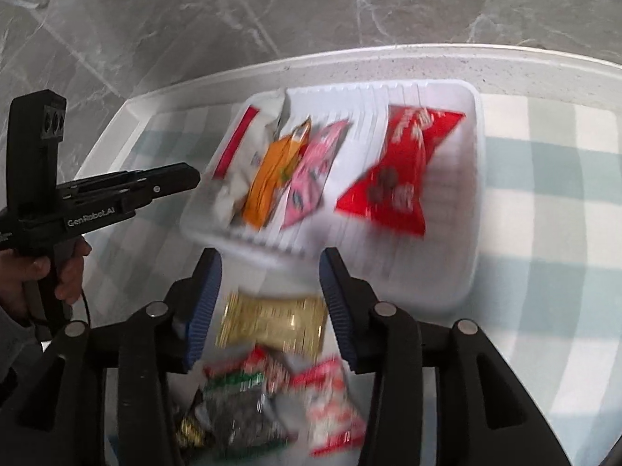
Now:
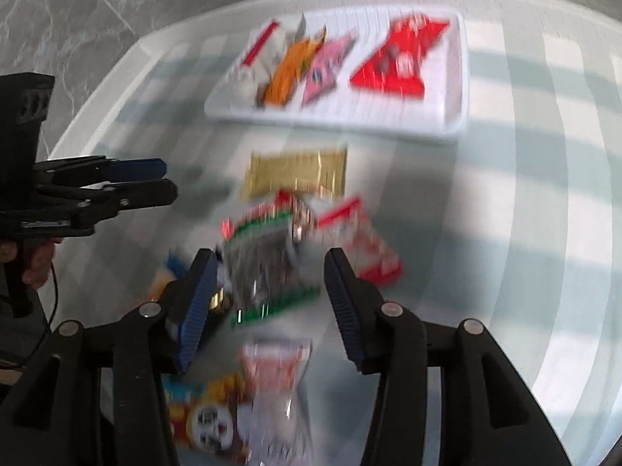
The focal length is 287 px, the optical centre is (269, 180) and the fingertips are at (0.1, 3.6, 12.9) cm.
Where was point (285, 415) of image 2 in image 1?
out of view
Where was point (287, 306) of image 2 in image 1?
[263, 453]
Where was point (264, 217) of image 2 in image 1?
[239, 372]
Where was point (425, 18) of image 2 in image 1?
[432, 113]
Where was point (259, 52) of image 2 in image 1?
[236, 151]
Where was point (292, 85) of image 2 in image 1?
[272, 201]
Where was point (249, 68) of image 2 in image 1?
[223, 180]
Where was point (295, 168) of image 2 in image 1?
[271, 321]
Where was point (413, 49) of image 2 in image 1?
[414, 171]
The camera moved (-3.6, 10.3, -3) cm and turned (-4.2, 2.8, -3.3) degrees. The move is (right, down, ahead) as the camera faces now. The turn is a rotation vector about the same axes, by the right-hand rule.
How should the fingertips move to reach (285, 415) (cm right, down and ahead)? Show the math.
In image 1: out of view, so can't triangulate
Depth by eye ≈ 14.2 cm
Right of the camera ≈ 1.1 cm
Down from the camera ≈ 15.5 cm
Offset = (right, down, depth) - fingertips = (1.1, 15.5, 14.2) - (0.1, 3.6, 12.9) = (1.0, 11.9, 1.3) cm
Would the fingertips close on that exact spot? no
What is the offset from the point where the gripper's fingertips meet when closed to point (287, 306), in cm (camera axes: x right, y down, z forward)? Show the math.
In image 1: (263, 453)
Lens distortion: too large to triangulate
Depth by eye ≈ 18.1 cm
Right of the camera ≈ 1.2 cm
Down from the camera ≈ 8.6 cm
Offset = (right, down, depth) - fingertips = (1.2, 8.6, 18.1) - (0.1, 3.6, 12.9) = (1.1, 5.0, 5.2) cm
Would the fingertips close on that exact spot? no
